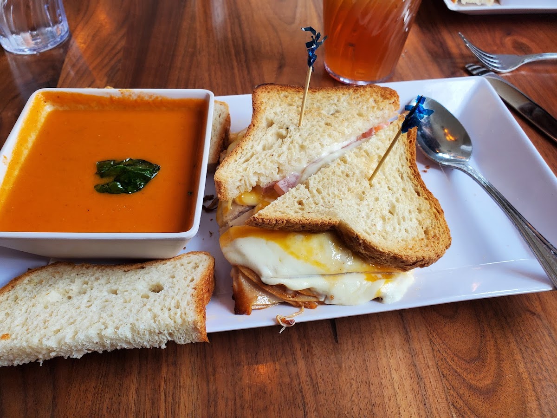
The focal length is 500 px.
[request] Compare the depth of the spoon bowl seen at column 443, row 136 and the melted white cheese seen at column 312, row 265. Which is farther? Answer in a sentence.
[reply] Between the melted white cheese seen at column 312, row 265 and the spoon bowl seen at column 443, row 136, the one that lies farther from the camera is the spoon bowl.
[request] does the camera sit more than 0.1 meters from the turkey melt sandwich seen at column 325, row 201
Yes or no?
[reply] yes
[request] Depth estimate for the toasted white bread slice seen at column 367, row 205, please. Answer in m. Answer in a sentence.
[reply] From where the picture was taken, the toasted white bread slice seen at column 367, row 205 is about 0.289 meters away.
[request] How far do you reckon the blue frilled toothpick seen at column 310, row 63 is from the spoon bowl seen at column 443, row 136? Answer in m. Answer in a sentence.
[reply] The 3D distance between the blue frilled toothpick seen at column 310, row 63 and the spoon bowl seen at column 443, row 136 comes to 0.119 meters.
[request] For this image, determine the depth of the blue frilled toothpick seen at column 310, row 63. Answer in m. Answer in a sentence.
[reply] The blue frilled toothpick seen at column 310, row 63 has a depth from the camera of 0.276 meters.
[request] So how far away from us is the spot at column 134, row 208 in this picture? Answer in m. Answer in a sentence.
[reply] The camera sees the spot at column 134, row 208 at a depth of 0.263 meters.
[request] How far is it from the toasted white bread slice seen at column 367, row 205 over to the melted white cheese seen at column 312, row 265? Answer in m. Answer in a sentence.
[reply] Going straight from the toasted white bread slice seen at column 367, row 205 to the melted white cheese seen at column 312, row 265 covers 0.052 meters.
